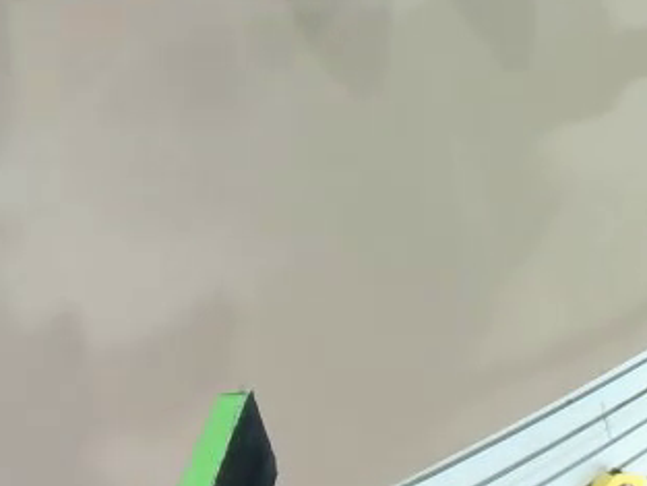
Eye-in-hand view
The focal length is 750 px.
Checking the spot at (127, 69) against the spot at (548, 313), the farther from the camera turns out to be the spot at (548, 313).
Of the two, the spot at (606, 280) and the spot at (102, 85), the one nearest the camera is the spot at (102, 85).
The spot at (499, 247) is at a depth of 0.459 metres.
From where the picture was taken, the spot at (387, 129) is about 0.430 metres away.
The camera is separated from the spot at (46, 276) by 0.355 metres.
